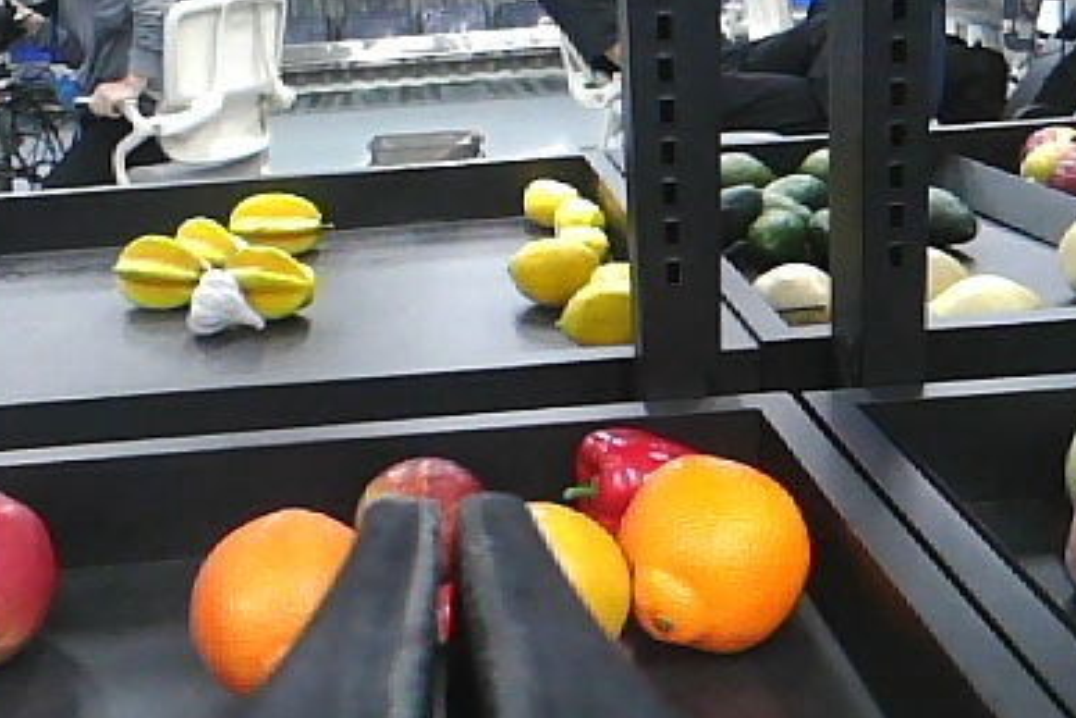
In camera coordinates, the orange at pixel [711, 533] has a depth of 26.5 in.
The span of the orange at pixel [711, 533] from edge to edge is 3.5 in.
